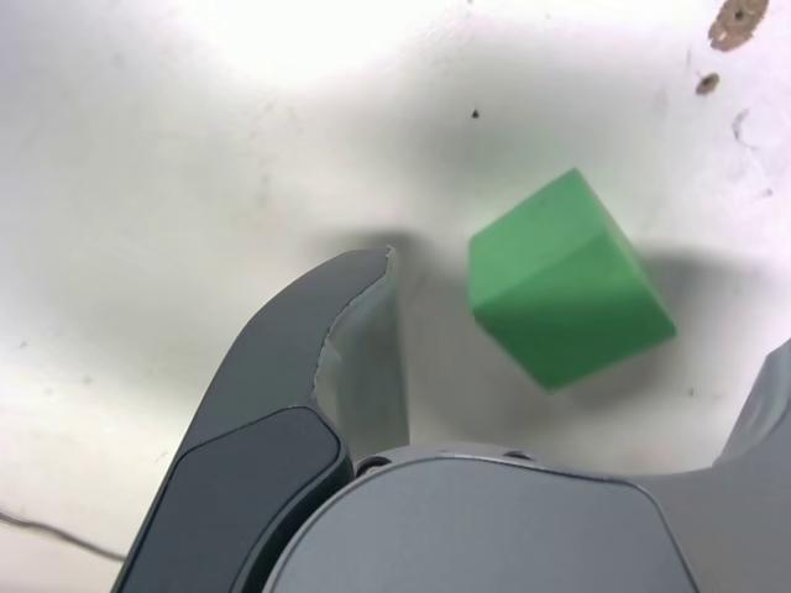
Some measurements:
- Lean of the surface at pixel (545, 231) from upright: 0°
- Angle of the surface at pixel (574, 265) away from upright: 80°
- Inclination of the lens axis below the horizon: 53°
